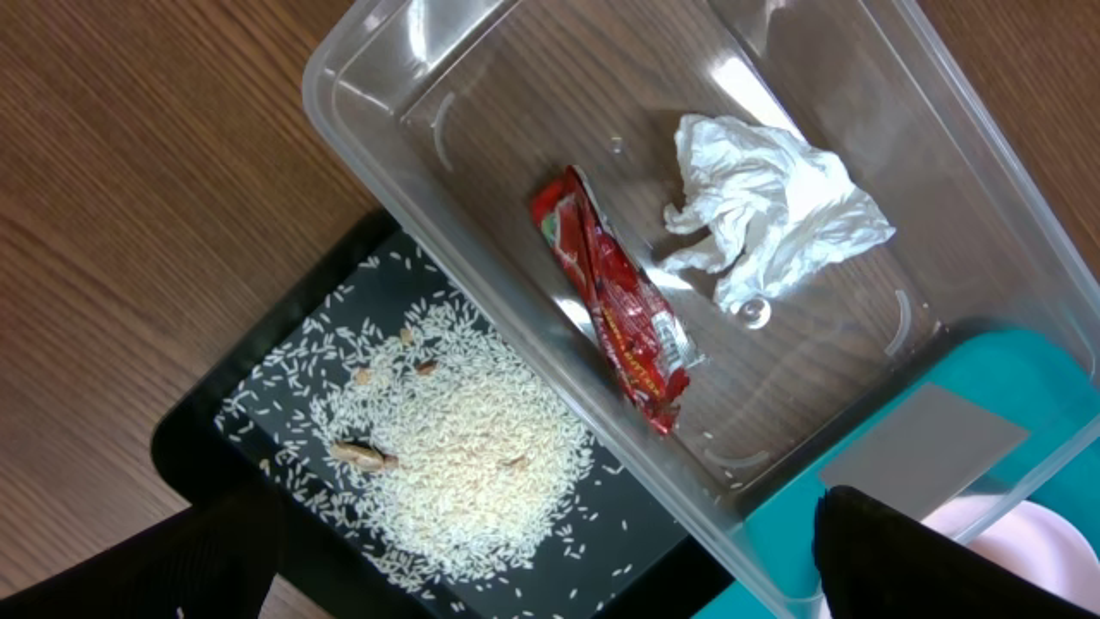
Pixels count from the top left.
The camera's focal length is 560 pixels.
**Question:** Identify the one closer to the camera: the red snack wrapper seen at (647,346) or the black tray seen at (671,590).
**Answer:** The red snack wrapper is nearer.

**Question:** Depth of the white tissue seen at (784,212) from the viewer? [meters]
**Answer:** Maybe 0.246 m.

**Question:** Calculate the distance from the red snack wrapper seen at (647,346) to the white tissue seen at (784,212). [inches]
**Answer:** Looks like 3.6 in.

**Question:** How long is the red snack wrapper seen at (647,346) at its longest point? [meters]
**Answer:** Maybe 0.127 m.

